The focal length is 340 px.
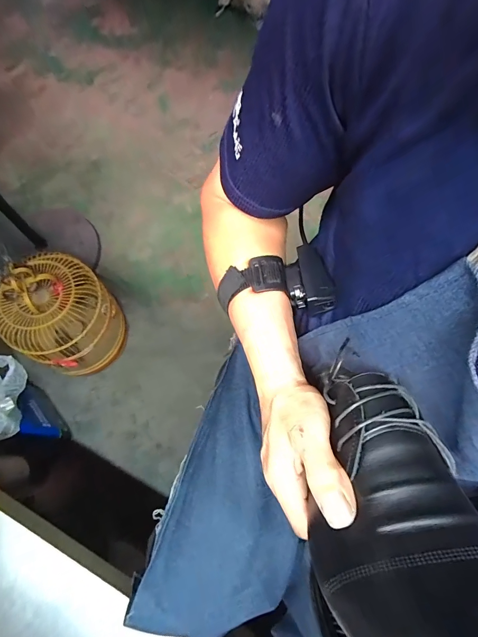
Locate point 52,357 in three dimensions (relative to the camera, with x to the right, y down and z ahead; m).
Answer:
(-0.582, 0.127, 0.998)

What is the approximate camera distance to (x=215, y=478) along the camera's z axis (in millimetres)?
380

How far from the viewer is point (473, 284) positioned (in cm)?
18.9

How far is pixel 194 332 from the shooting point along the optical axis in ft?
4.265

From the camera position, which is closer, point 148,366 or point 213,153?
point 148,366

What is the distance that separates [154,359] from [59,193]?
3.216ft

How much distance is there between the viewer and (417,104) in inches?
6.67

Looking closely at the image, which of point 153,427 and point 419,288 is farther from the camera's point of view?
point 153,427

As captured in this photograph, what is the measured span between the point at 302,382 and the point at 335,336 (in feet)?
0.243

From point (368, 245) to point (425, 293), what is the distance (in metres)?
0.048

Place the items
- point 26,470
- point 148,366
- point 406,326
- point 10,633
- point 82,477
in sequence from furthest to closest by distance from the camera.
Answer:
point 148,366
point 82,477
point 26,470
point 10,633
point 406,326

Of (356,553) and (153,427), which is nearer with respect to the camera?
(356,553)

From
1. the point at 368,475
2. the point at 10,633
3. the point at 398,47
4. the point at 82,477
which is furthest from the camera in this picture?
the point at 82,477

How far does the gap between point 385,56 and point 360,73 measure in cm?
1.2

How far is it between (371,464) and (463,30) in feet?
0.688

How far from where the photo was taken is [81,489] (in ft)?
3.171

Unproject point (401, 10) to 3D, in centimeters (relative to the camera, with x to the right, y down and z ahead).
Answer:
(6.5, -12.4, 15.6)

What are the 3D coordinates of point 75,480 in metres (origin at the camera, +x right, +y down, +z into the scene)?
(-0.521, 0.519, 0.986)

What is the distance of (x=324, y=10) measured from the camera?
172 millimetres

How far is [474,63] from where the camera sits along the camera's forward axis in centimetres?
15.5

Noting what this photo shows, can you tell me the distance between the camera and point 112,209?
1.622 meters

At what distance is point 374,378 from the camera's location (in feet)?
0.786

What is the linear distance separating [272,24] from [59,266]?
0.997 metres
